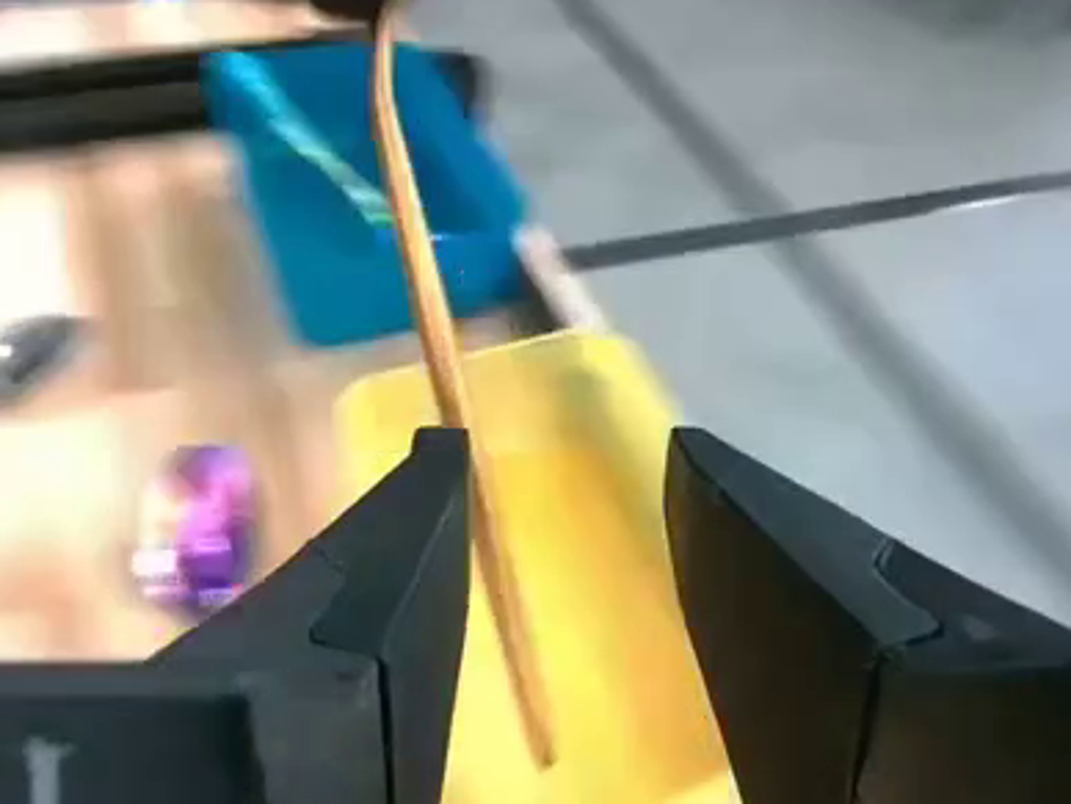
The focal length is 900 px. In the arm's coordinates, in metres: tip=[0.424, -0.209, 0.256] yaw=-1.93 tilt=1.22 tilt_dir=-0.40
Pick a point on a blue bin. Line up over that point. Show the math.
Blue bin: pixel (360, 192)
Going straight down, the gripper lands: below the picture
Offset right in the picture ≈ -0.069 m
Offset up in the picture ≈ 0.372 m
Picture right, in the arm's axes = (cos(yaw), sin(yaw)) = (cos(-1.93), sin(-1.93)) = (-0.352, -0.936)
Picture up, in the arm's axes = (-sin(yaw), cos(yaw)) = (0.936, -0.352)
Move = offset right × picture right + offset up × picture up = -0.069 × (-0.352, -0.936) + 0.372 × (0.936, -0.352) = (0.372, -0.066) m
Goal = tip + move = (0.424, -0.209) + (0.372, -0.066) = (0.796, -0.275) m
Length of the move = √(0.372² + (-0.066)²) = 0.378 m
Lined up already (within 0.02 m)? 0.378 ≥ 0.02, so no
